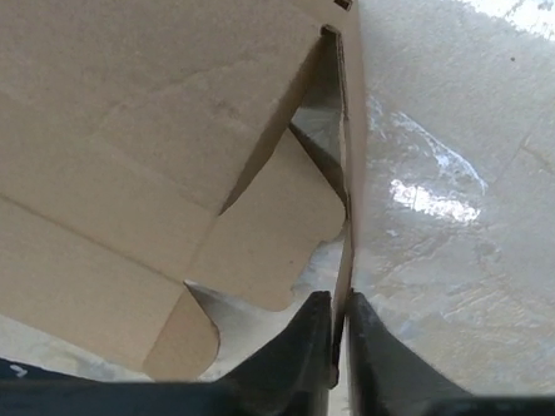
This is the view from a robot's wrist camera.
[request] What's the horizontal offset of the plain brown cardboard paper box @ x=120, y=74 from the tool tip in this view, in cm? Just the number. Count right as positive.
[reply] -4.3
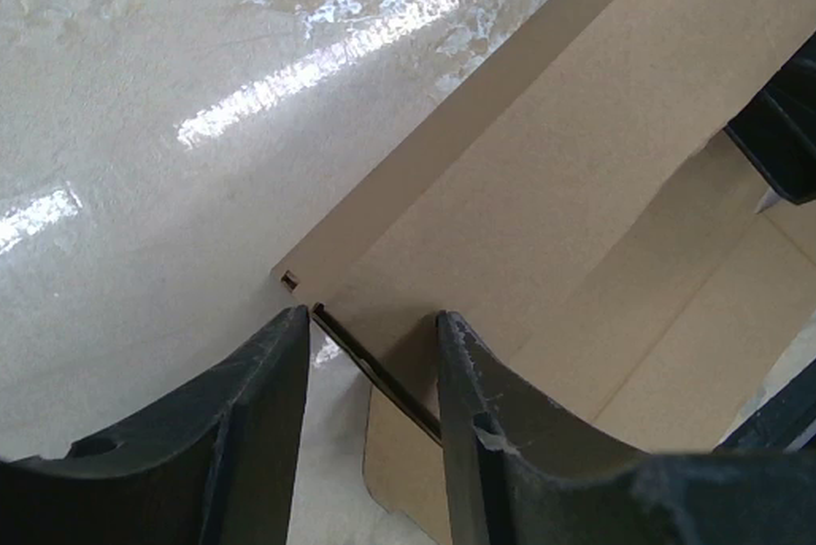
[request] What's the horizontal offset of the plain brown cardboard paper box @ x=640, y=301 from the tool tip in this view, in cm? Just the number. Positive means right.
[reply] 11.2
